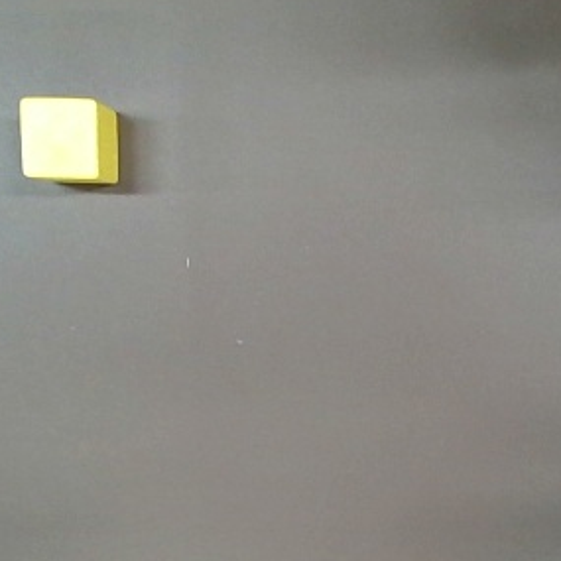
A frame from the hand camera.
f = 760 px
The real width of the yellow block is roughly 0.06m.
